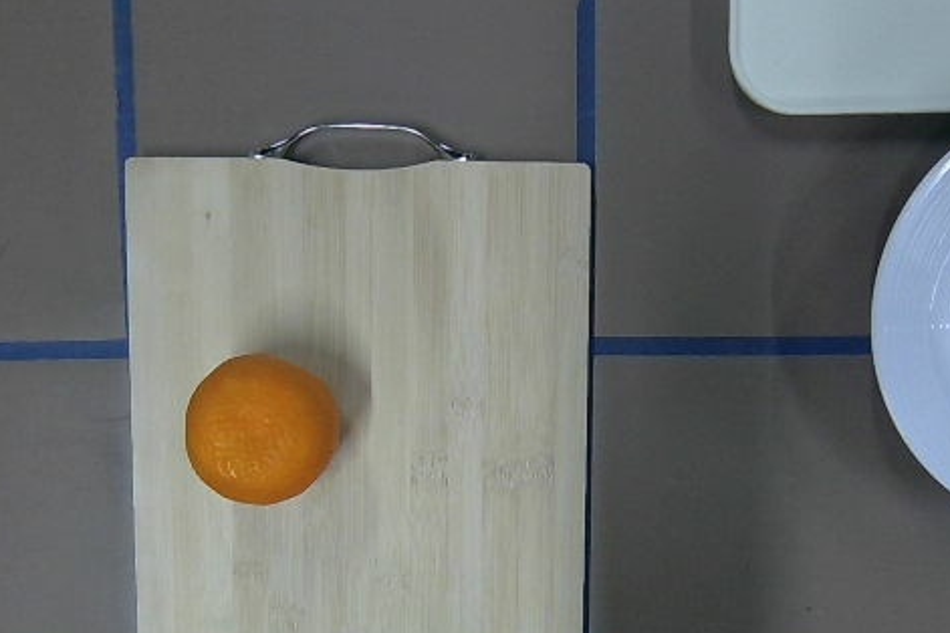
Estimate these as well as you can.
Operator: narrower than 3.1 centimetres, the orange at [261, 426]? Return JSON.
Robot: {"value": false}
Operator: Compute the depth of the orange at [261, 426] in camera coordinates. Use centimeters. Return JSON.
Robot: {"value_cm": 43.1}
